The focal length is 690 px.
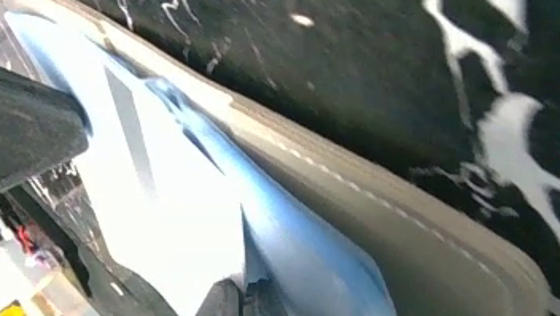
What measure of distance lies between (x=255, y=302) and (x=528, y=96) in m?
0.07

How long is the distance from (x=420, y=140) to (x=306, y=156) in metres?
0.02

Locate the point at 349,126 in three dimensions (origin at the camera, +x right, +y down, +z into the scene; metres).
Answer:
(0.010, -0.004, 0.101)

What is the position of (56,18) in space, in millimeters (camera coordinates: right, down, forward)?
(-52, -32, 161)

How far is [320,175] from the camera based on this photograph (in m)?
0.10

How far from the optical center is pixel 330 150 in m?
0.10

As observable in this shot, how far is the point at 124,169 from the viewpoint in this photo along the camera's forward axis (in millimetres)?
179

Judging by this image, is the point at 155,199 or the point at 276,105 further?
the point at 155,199

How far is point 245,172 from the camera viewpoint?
119 millimetres

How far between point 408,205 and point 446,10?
0.03m

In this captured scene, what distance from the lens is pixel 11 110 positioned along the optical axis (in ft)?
0.56

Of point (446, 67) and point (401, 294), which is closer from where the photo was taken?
point (446, 67)

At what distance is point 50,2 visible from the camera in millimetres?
157

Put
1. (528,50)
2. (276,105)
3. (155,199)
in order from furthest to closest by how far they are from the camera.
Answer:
(155,199) > (276,105) > (528,50)

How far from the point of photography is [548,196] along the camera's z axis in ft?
0.26

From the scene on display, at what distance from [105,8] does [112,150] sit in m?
0.05

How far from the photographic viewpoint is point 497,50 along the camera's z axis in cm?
7.2

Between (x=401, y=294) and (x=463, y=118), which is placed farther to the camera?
(x=401, y=294)

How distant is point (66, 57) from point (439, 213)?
110mm

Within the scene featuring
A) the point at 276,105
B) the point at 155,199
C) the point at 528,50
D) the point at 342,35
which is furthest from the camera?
the point at 155,199

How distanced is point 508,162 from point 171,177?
0.287 feet

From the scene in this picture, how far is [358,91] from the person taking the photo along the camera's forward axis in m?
0.09

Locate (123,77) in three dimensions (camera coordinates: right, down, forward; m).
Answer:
(-0.033, -0.017, 0.144)
